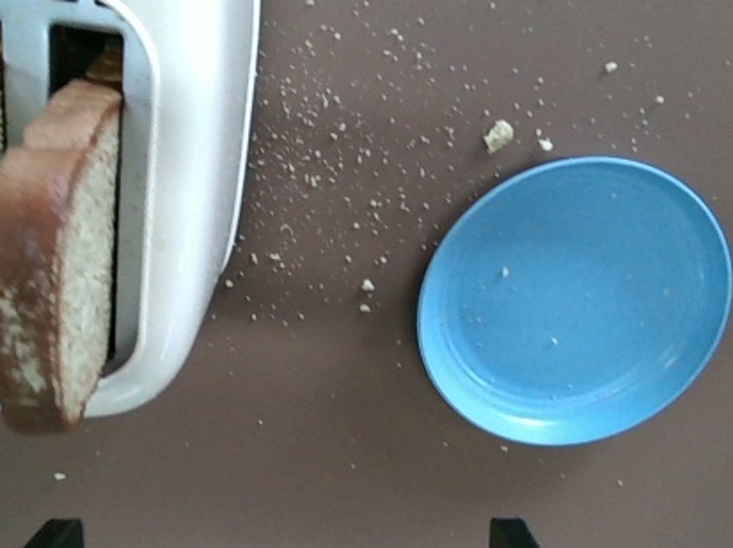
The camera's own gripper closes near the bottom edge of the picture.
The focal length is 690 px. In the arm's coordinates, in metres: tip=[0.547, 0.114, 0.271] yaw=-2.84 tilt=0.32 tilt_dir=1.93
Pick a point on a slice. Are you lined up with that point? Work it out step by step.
Slice: at (55, 187)
Going straight down, the gripper lands at: (304, 197)
Gap right in the picture ≈ -0.062 m
Gap up in the picture ≈ 0.072 m
Picture right, in the arm's axes = (cos(yaw), sin(yaw)) = (cos(-2.84), sin(-2.84)) = (-0.955, -0.297)
Picture up, in the arm's axes = (-sin(yaw), cos(yaw)) = (0.297, -0.955)
Move = gap right · picture right + gap up · picture up = -0.062 · (-0.955, -0.297) + 0.072 · (0.297, -0.955) = (0.081, -0.050) m
New position = tip + move = (0.547, 0.114) + (0.081, -0.050) = (0.628, 0.064) m
Length of the move = √(0.081² + (-0.050)²) = 0.095 m
Lined up (within 0.02 m)? 0.095 ≥ 0.02, so no
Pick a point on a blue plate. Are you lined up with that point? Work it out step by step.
Blue plate: at (577, 293)
Going straight down, the gripper lands at: (304, 197)
Gap right in the picture ≈ 0.174 m
Gap up in the picture ≈ -0.067 m
Picture right, in the arm's axes = (cos(yaw), sin(yaw)) = (cos(-2.84), sin(-2.84)) = (-0.955, -0.297)
Picture up, in the arm's axes = (-sin(yaw), cos(yaw)) = (0.297, -0.955)
Move = gap right · picture right + gap up · picture up = 0.174 · (-0.955, -0.297) + (-0.067) · (0.297, -0.955) = (-0.186, 0.012) m
New position = tip + move = (0.547, 0.114) + (-0.186, 0.012) = (0.361, 0.126) m
Length of the move = √((-0.186)² + 0.012²) = 0.186 m
Lined up (within 0.02 m)? 0.186 ≥ 0.02, so no
